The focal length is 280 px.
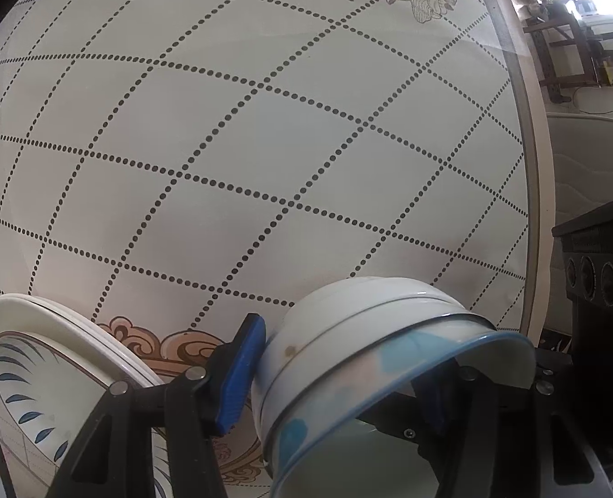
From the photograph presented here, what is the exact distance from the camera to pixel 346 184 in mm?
153

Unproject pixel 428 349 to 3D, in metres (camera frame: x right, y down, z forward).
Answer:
(0.035, 0.030, 0.072)

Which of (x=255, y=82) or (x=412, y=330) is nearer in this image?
(x=412, y=330)

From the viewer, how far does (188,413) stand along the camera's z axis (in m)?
0.065

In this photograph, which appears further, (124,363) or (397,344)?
(124,363)

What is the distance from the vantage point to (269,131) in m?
0.136

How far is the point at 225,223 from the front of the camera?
14.4cm

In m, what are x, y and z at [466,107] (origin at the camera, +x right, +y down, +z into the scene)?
(0.113, -0.102, 0.155)

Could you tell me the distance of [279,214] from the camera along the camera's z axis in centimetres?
14.9

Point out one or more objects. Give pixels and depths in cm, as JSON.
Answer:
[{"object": "tabletop", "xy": [247, 155], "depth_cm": 13.7}]

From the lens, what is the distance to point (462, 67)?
146mm

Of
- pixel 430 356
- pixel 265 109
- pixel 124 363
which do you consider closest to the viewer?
pixel 430 356

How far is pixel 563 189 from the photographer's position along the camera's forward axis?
0.985ft

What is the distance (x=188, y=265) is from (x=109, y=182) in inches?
2.62

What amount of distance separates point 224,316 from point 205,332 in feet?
0.056

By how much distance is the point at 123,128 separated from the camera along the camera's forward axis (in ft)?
0.382

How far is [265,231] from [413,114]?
0.377 ft

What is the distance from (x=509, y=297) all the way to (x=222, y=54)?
305 millimetres
